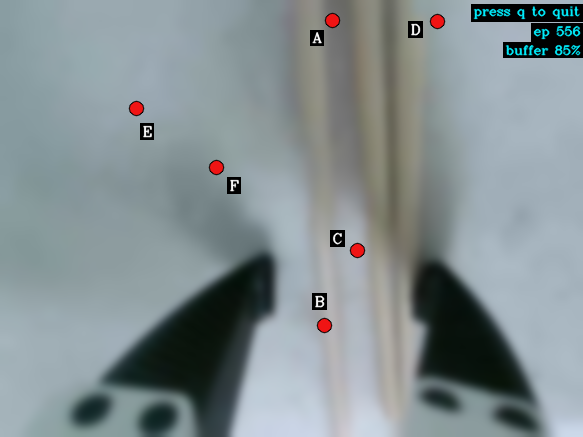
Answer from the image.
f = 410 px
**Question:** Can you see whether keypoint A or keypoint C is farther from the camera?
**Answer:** Keypoint C

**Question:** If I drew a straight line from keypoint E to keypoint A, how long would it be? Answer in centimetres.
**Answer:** 5.2 cm

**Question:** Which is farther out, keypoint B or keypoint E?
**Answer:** Keypoint B

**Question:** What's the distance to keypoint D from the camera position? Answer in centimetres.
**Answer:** 9.2 cm

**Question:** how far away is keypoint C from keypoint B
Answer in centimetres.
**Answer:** 3.1 cm

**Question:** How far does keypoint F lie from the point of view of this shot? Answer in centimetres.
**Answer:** 11.1 cm

